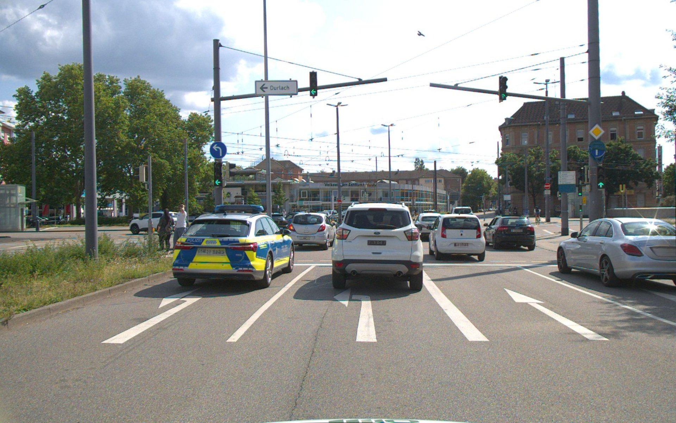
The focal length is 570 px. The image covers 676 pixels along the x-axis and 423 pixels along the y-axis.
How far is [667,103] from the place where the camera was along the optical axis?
44.4ft

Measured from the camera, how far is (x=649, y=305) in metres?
9.65

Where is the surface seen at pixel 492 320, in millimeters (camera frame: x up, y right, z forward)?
(-1539, 2128, 8140)

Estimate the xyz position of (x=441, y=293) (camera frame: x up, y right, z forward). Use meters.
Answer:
(-1.56, 1.88, 10.91)

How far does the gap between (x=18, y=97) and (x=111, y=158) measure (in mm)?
13739

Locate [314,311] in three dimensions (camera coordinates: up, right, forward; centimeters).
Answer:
(-152, -44, 876)

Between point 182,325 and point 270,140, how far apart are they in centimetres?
2048

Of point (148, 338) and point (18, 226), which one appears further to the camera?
point (18, 226)

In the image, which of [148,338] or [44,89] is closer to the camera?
[148,338]

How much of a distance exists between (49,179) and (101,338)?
74099 millimetres

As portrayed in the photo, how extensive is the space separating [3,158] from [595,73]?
70.5 m

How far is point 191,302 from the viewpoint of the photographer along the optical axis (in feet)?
31.6

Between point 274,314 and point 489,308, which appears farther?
point 489,308

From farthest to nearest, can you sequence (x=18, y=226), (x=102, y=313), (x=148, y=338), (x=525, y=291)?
(x=18, y=226) > (x=525, y=291) > (x=102, y=313) > (x=148, y=338)

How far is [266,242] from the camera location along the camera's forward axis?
36.6 feet

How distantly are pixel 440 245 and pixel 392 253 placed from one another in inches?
319

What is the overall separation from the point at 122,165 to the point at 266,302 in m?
70.9

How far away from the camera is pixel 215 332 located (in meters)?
7.17

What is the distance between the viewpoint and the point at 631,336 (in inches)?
283

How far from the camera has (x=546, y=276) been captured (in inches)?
552

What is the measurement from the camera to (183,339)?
6828 millimetres

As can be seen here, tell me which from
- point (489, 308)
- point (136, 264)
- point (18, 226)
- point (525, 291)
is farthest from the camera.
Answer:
point (18, 226)

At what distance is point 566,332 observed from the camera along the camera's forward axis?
290 inches
